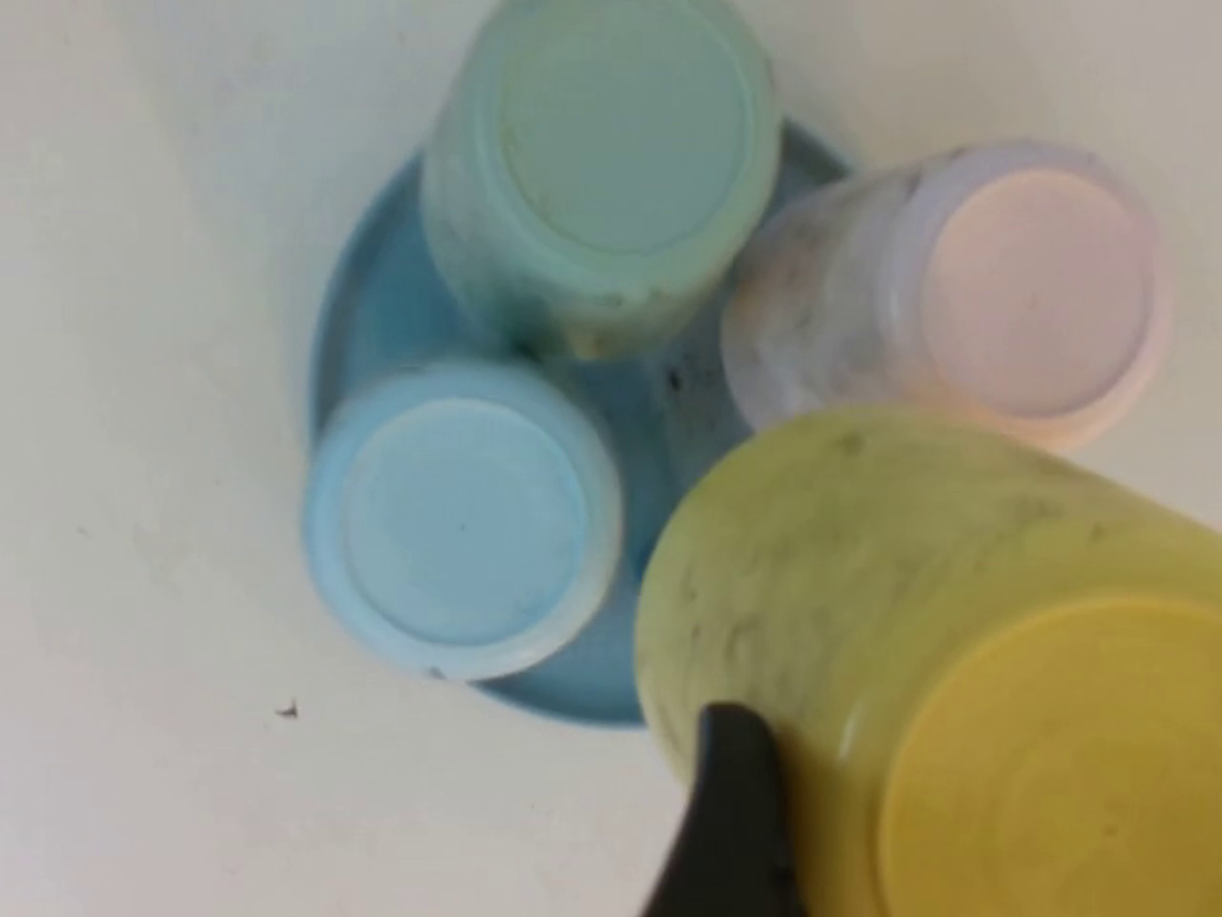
Loading items starting from the right side of the image, is the yellow cup at (969, 631) loaded before or after the light blue cup at (464, 497)? before
If things can only be pushed leftward in the camera's view, which of the yellow cup at (969, 631) or the light blue cup at (464, 497) should be pushed to widen the gap between them? the light blue cup
